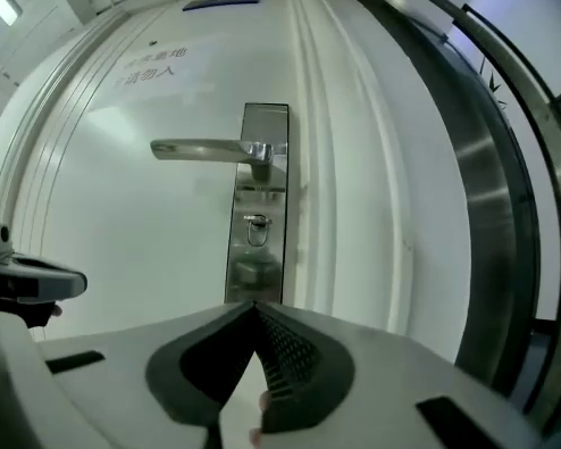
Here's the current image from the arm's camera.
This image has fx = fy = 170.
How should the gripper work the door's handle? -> Press down near the free end of the lever, away from its pivot, for better leverage.
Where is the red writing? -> The red writing is on the white door, up and to the left of the handle.
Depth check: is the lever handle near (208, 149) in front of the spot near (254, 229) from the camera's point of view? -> Yep.
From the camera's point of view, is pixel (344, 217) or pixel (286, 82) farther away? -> pixel (286, 82)
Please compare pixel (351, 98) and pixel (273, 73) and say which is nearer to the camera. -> pixel (351, 98)
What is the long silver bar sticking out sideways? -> It is a lever-style door handle.
